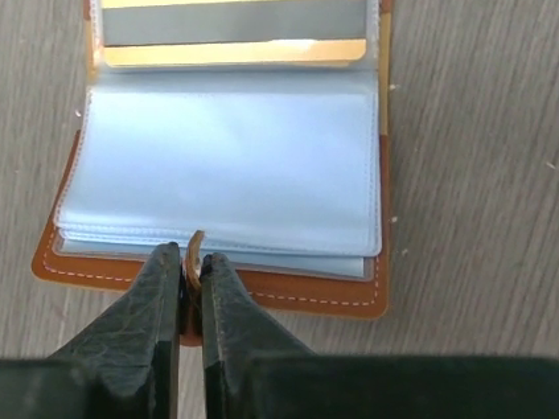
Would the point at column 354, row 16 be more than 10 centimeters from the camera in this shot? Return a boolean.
True

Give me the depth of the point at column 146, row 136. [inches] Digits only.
7.0

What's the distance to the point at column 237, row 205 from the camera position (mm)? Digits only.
168

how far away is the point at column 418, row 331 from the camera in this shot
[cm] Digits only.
21.0

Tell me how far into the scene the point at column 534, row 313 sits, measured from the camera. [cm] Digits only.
20.6

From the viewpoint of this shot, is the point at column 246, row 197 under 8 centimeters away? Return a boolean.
False

